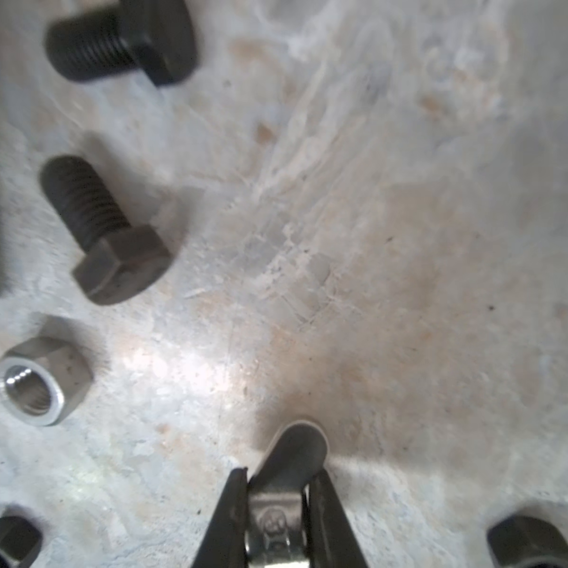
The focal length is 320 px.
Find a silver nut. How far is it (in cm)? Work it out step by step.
Location: (29, 361)
Edges: (14, 347), (70, 412)
Apparent size = sqrt((70 - 14)**2 + (412 - 347)**2) = 86 px
Actual size ~ 2.5 cm
Distance from the camera = focal length * actual size / apparent size = 320 * 2.5 / 86 = 9.3 cm
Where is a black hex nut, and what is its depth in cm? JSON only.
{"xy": [7, 547], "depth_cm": 12.7}
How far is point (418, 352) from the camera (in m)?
0.091
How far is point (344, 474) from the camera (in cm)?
10.6
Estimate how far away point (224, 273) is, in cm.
9.2
